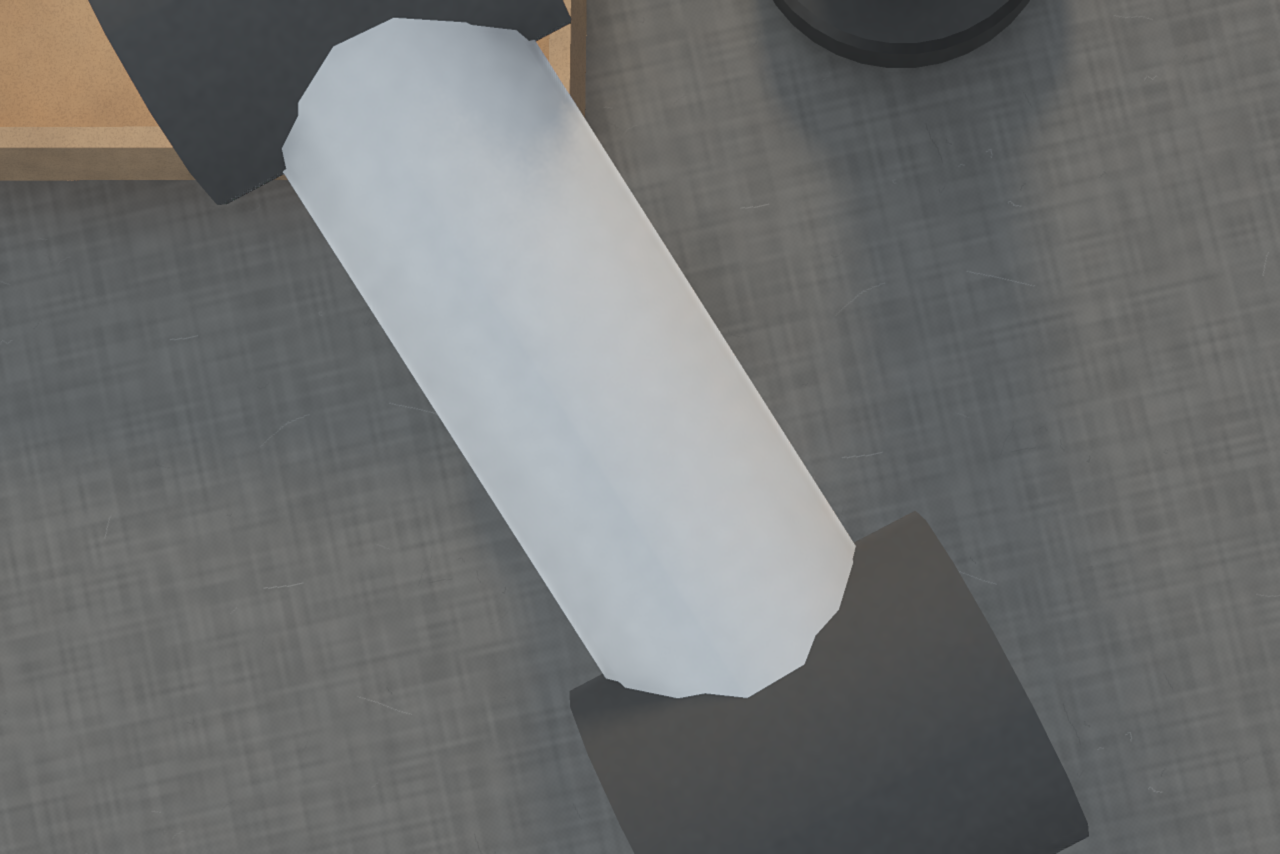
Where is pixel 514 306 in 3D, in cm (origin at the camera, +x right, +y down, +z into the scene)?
(-2.8, -2.6, 58.6)

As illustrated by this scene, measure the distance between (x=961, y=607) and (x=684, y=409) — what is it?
7.5cm

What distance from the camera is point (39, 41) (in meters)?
1.231

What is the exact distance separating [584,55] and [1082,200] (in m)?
0.234

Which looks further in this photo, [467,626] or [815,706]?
[467,626]

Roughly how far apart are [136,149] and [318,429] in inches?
5.95

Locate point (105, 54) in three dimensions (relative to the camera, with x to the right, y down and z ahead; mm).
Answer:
(-246, -172, 1228)

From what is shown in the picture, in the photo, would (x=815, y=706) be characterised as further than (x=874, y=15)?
No

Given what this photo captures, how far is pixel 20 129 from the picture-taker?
1153mm

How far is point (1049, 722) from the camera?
1.173m

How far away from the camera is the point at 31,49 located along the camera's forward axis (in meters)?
1.231

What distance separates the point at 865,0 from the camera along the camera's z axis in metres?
1.174

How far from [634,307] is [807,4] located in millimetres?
610

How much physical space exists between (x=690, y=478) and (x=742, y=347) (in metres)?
0.613

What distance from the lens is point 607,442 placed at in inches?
23.10

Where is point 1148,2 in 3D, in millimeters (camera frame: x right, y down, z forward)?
(229, -191, 1201)

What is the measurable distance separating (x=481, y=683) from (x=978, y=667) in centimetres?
63.2

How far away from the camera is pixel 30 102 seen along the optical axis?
1228mm

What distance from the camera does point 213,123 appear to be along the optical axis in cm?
58.7

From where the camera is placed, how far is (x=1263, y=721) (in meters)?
1.167

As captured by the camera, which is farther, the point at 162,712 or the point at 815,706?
the point at 162,712
